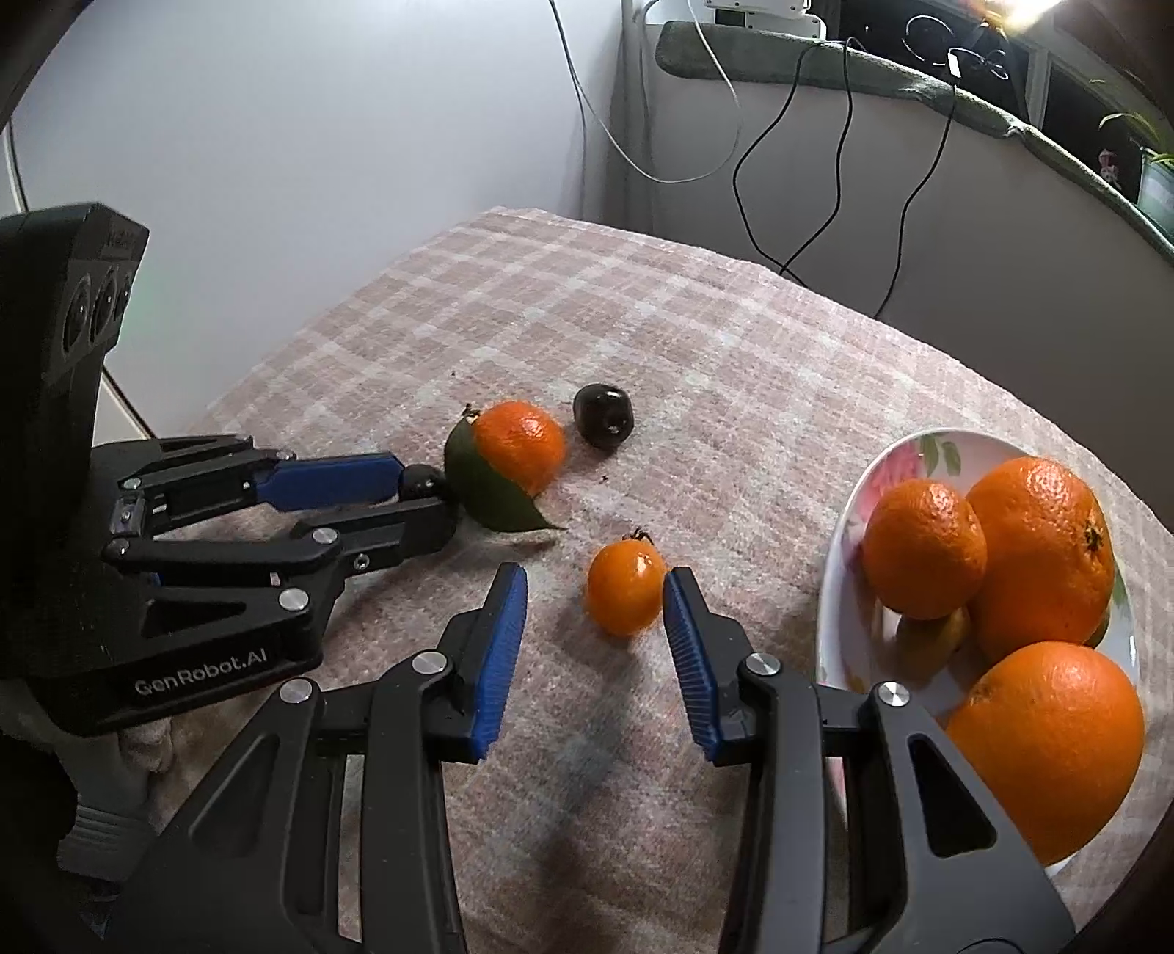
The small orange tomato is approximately 27 mm in width.
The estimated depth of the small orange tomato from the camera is 122 mm.
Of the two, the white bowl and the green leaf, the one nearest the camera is the white bowl.
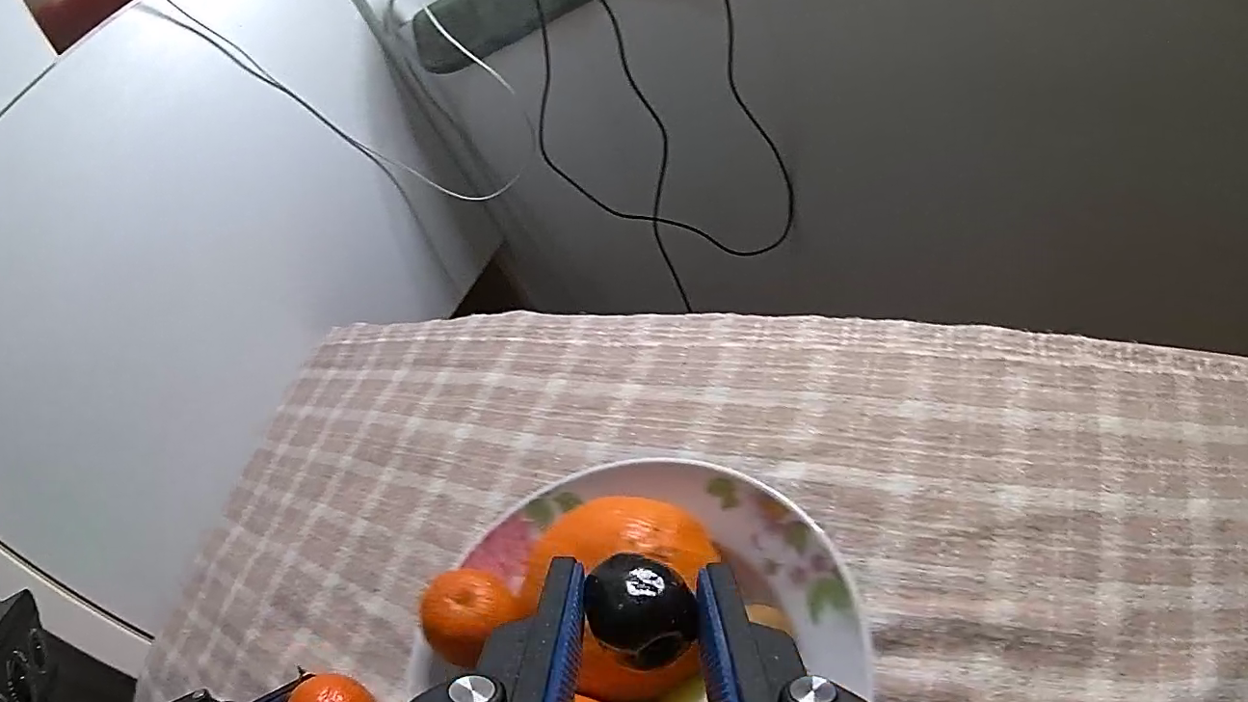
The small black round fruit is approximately 25 mm in width.
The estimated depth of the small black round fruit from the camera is 114 mm.
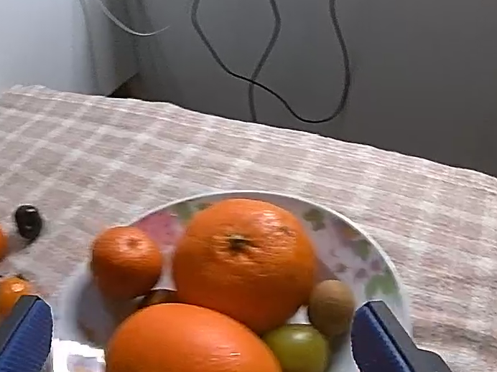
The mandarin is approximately 38 mm in width.
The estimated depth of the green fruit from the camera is 184 mm.
